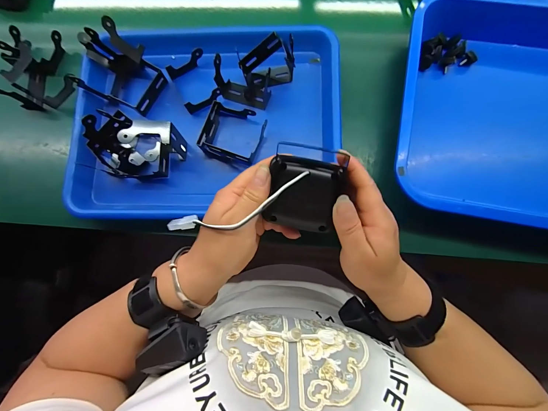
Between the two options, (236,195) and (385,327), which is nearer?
(236,195)

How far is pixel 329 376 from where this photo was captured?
0.725 feet

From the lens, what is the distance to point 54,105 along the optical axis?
0.365m

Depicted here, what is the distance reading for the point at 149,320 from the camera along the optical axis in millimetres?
252

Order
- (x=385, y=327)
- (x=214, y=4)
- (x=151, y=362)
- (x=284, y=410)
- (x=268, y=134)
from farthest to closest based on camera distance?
(x=214, y=4) > (x=268, y=134) > (x=385, y=327) > (x=151, y=362) > (x=284, y=410)

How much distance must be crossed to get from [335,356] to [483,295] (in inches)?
44.86

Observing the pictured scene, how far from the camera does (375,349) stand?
0.244 metres

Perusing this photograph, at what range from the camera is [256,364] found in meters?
0.219

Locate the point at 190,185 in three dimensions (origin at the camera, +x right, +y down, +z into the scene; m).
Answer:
(-0.111, -0.027, 0.350)

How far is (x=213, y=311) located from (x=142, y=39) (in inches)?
13.96

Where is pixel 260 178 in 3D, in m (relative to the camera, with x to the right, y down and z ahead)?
(-0.012, -0.023, 0.230)

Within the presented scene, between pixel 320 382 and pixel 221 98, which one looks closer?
pixel 320 382

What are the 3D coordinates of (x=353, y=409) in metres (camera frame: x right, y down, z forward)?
(0.059, 0.152, 0.204)

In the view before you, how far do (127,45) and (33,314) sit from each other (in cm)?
57.7

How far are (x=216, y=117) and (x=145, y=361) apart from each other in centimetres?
27.2

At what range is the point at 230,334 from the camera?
0.245m

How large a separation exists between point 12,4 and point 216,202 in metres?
0.477

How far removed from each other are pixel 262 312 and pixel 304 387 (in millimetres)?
94

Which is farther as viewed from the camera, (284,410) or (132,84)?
(132,84)

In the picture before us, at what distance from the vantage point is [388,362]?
230 millimetres

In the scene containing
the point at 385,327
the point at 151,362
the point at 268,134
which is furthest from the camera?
the point at 268,134

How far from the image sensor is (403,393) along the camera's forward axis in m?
0.211

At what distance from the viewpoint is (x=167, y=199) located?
341mm
